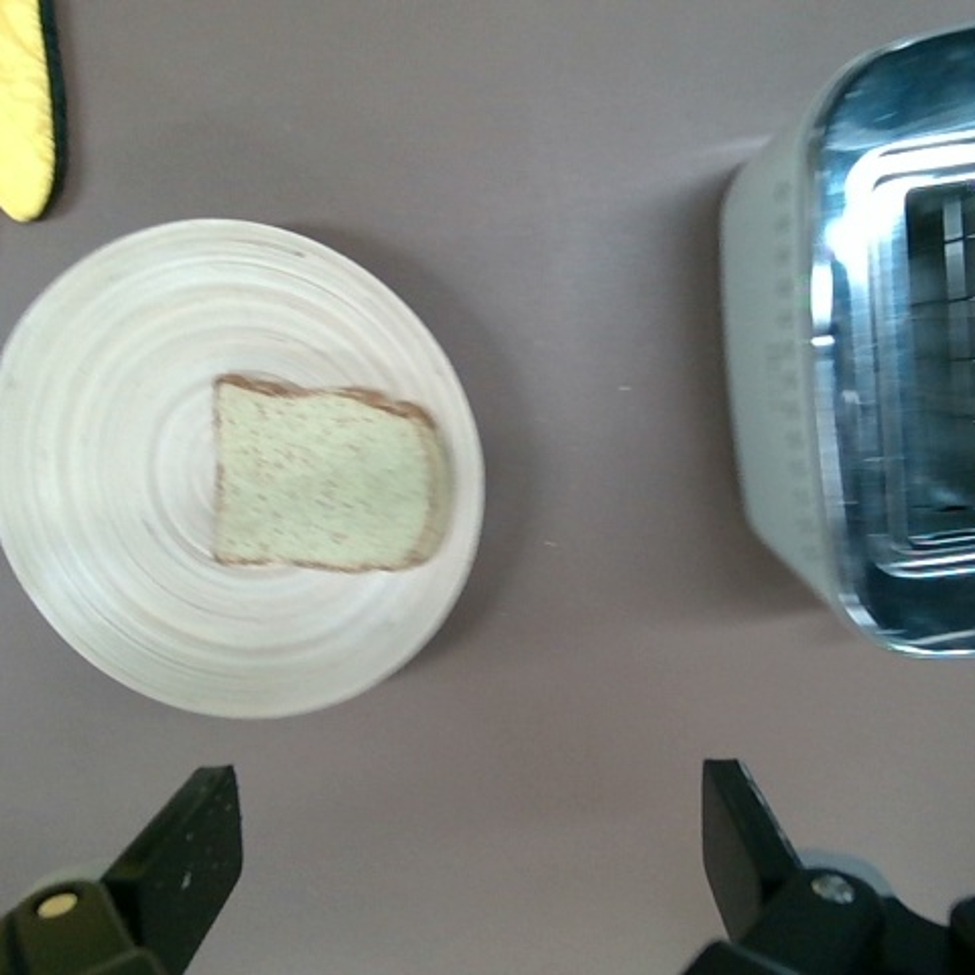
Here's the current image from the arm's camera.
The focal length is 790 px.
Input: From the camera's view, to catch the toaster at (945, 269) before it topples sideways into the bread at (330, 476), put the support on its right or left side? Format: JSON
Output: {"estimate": "left"}
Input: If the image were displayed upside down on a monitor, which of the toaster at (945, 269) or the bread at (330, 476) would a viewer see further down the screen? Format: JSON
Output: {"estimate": "the toaster"}
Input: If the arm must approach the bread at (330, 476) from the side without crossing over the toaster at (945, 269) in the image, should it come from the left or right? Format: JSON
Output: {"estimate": "left"}
